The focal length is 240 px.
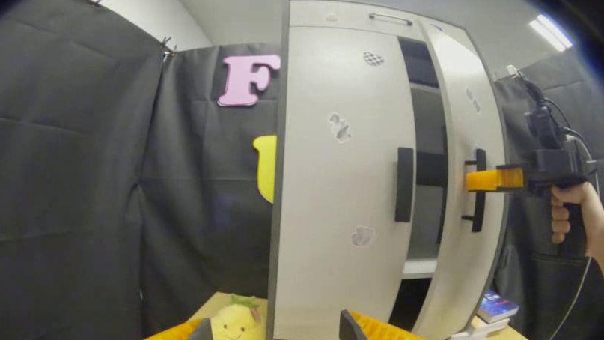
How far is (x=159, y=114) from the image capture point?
91.3 cm

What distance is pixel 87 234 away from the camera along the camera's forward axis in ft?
1.713

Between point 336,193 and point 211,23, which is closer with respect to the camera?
point 336,193

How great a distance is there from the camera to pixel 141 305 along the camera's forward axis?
67.0 centimetres

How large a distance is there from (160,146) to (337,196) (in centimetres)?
82.3

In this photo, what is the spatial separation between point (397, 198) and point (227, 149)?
2.391 ft

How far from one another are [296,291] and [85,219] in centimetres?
71.1

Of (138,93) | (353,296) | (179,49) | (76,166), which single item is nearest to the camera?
(353,296)

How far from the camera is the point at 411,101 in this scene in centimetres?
44.6

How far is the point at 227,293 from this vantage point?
0.888m

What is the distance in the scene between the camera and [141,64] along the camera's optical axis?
2.727 ft

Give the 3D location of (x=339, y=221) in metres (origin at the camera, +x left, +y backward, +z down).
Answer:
(-0.072, -0.434, 0.107)

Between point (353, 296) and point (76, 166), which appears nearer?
point (353, 296)

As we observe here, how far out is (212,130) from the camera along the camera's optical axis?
37.12 inches

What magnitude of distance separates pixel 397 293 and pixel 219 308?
2.254ft

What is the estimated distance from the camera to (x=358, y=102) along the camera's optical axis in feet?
1.477

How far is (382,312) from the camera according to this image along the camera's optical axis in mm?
418

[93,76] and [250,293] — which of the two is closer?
[93,76]

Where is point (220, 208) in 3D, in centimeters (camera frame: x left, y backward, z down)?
(32.8, -91.1, 17.3)

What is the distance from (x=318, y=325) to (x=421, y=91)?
64.5 cm

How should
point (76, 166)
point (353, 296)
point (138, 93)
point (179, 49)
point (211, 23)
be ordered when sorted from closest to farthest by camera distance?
point (353, 296), point (76, 166), point (138, 93), point (179, 49), point (211, 23)

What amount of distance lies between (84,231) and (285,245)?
2.222 feet

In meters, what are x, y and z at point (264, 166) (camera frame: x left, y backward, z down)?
(0.144, -0.915, -0.016)
